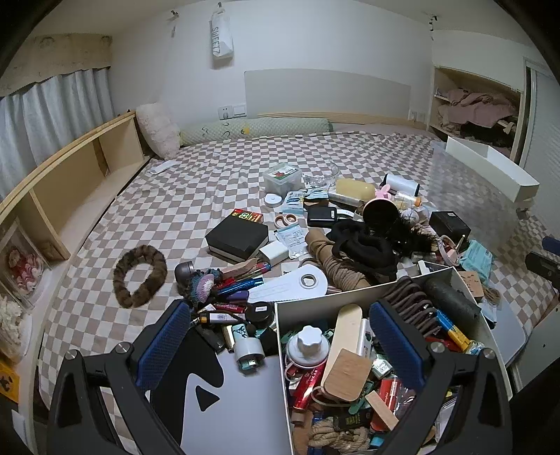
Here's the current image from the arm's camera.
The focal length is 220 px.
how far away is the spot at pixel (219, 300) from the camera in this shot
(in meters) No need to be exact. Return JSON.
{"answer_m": 0.38}
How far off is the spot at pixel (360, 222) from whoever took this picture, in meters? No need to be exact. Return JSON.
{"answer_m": 0.47}
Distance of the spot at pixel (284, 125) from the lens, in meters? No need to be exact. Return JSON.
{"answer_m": 1.09}
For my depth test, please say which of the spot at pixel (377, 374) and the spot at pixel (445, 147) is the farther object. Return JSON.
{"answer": "spot at pixel (445, 147)"}
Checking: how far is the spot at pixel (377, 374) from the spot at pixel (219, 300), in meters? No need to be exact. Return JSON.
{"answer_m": 0.29}
